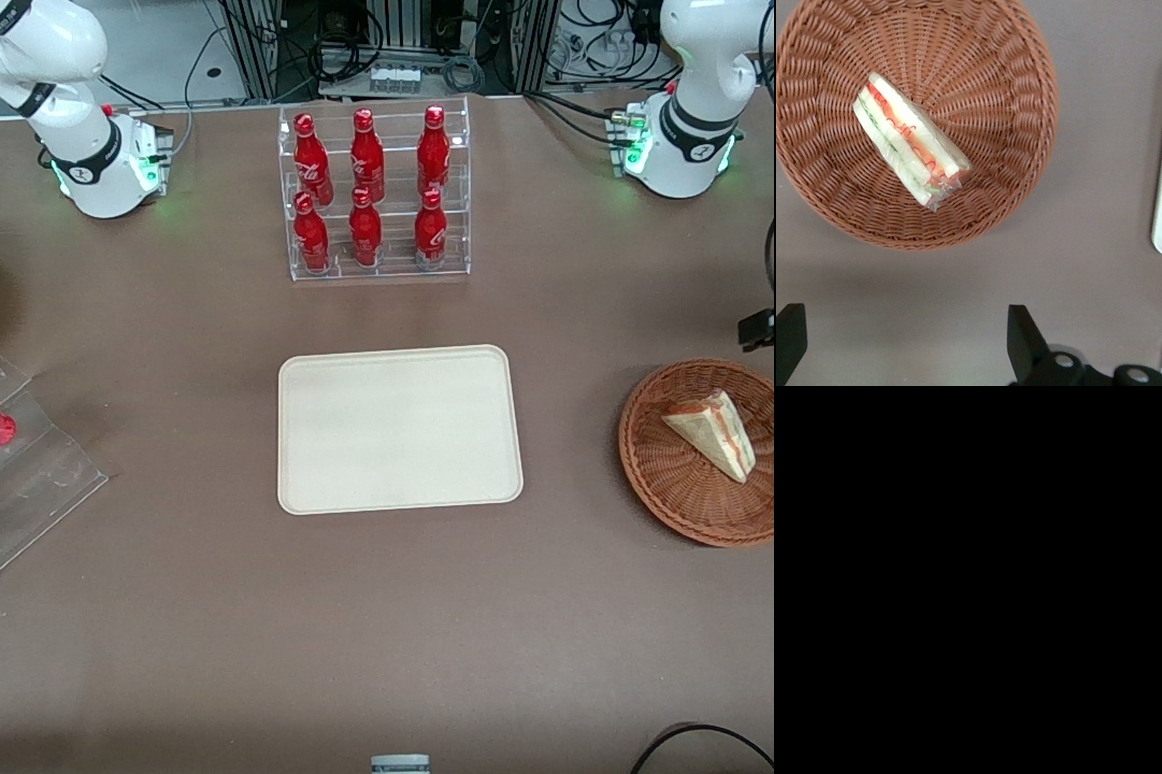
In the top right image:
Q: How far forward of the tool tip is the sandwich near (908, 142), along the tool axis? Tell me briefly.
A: Close to 0.162 m.
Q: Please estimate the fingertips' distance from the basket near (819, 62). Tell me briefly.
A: Close to 0.301 m.
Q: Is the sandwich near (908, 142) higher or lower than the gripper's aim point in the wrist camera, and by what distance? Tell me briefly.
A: 0.078 m up relative to the gripper axis.
